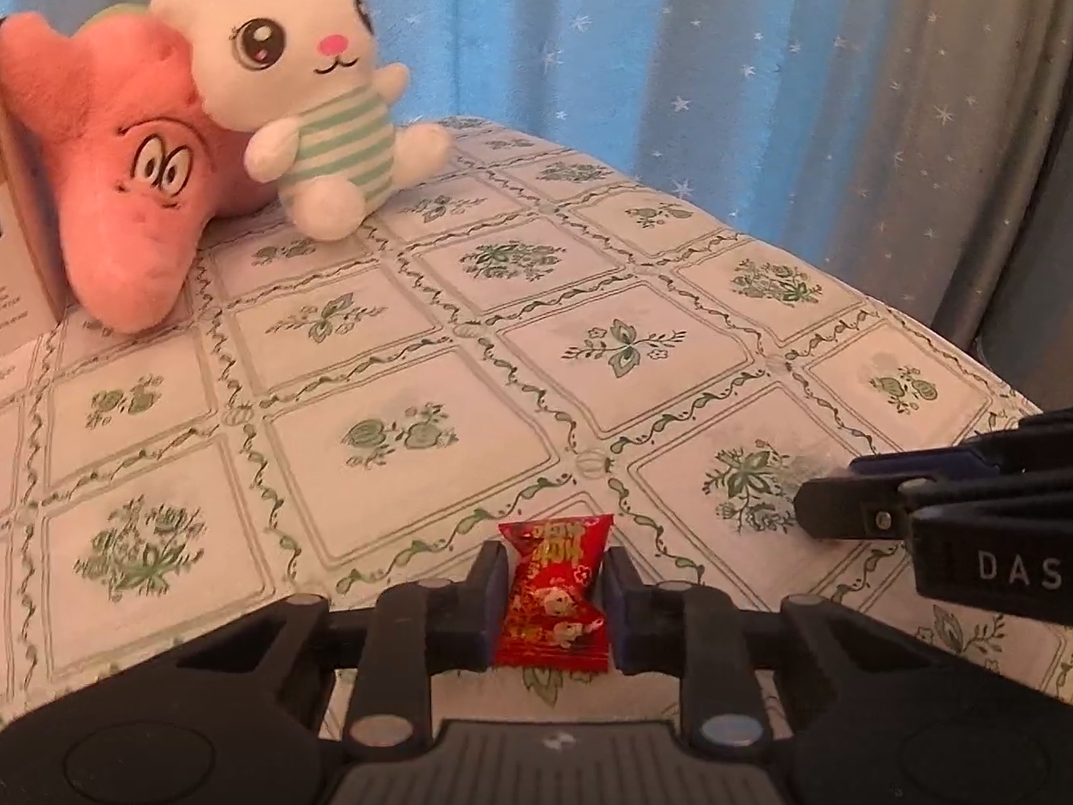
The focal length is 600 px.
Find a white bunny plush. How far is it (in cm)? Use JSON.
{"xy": [285, 52], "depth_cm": 23.6}
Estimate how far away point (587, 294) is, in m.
0.273
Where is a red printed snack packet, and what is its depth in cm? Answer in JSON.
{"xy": [553, 628], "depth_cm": 14.1}
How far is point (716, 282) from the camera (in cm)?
28.8
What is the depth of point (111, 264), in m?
0.217
